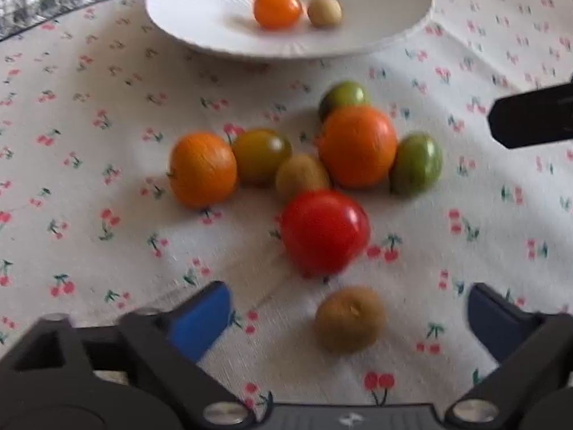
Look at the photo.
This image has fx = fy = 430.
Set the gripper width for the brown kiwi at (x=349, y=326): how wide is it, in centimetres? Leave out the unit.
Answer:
2.9
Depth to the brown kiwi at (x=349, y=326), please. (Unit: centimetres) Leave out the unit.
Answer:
15.5
